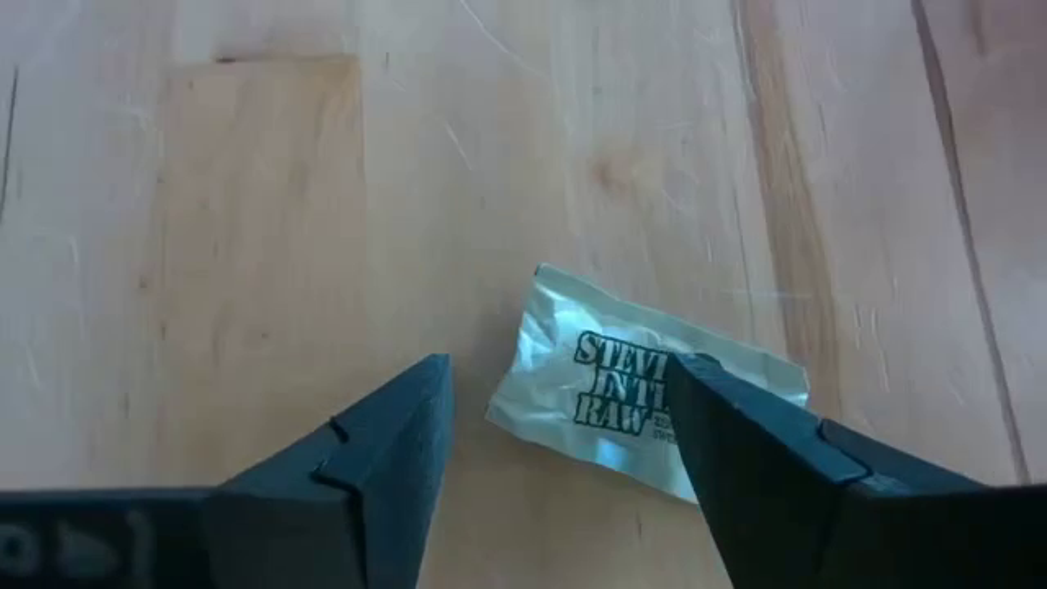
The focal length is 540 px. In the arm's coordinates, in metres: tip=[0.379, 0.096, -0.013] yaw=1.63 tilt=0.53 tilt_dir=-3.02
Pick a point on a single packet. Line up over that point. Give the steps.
Single packet: pixel (647, 398)
Going straight down, the gripper lands at: (573, 382)
Gap right in the picture ≈ 0.014 m
Gap up in the picture ≈ -0.003 m
Picture right, in the arm's axes = (cos(yaw), sin(yaw)) = (cos(1.63), sin(1.63)) = (-0.059, 0.998)
Picture up, in the arm's axes = (-sin(yaw), cos(yaw)) = (-0.998, -0.059)
Move = gap right × picture right + gap up × picture up = 0.014 × (-0.059, 0.998) + (-0.003) × (-0.998, -0.059) = (0.002, 0.014) m
New position = tip + move = (0.379, 0.096) + (0.002, 0.014) = (0.381, 0.110) m
Length of the move = √(0.002² + 0.014²) = 0.014 m
Already lined up (within 0.02 m)? 0.014 < 0.02, so yes
